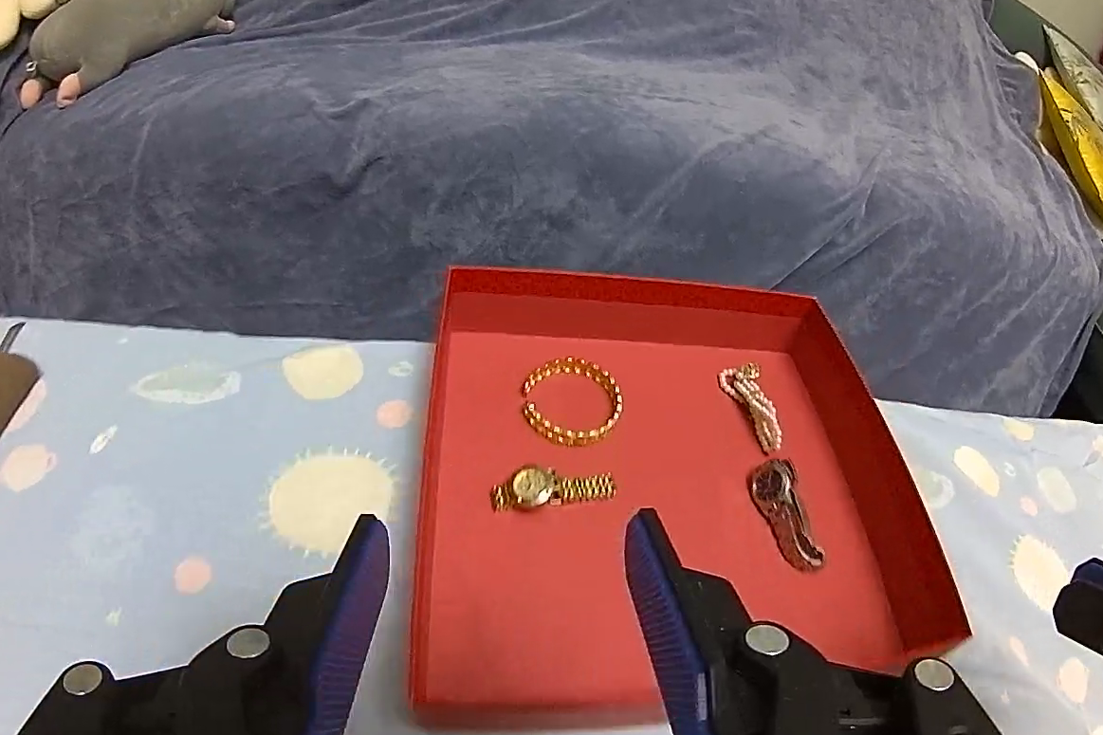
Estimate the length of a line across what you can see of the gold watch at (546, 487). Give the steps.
True size ≈ 6.1 cm
Edges: (493, 489), (614, 485)
Size in pixels = √((614 - 493)² + (489 - 485)²) = 121 px
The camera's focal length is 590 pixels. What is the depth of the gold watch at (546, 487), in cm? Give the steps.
Distance from the camera = focal length × true size / size in pixels = 590 × 6.1 / 121 = 29.7 cm
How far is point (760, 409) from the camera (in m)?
0.318
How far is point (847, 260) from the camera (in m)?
0.713
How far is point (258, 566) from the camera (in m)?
0.241
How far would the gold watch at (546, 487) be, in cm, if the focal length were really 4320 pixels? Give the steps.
Distance from the camera = focal length × true size / size in pixels = 4320 × 6.1 / 121 = 217.8 cm
